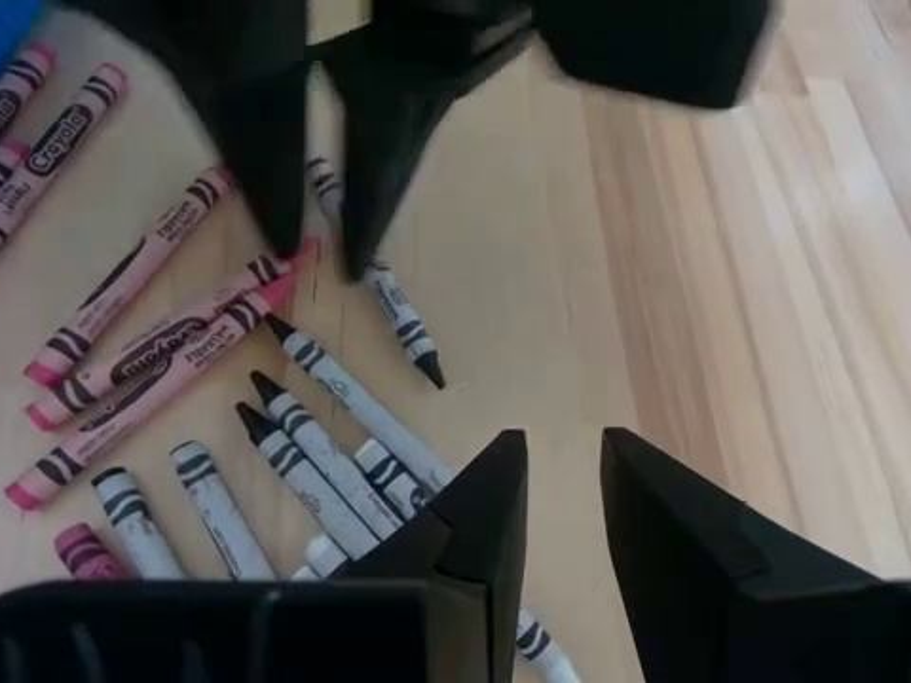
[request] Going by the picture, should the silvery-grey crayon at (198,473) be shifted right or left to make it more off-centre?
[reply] left
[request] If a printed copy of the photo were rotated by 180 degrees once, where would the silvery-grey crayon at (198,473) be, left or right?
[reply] right
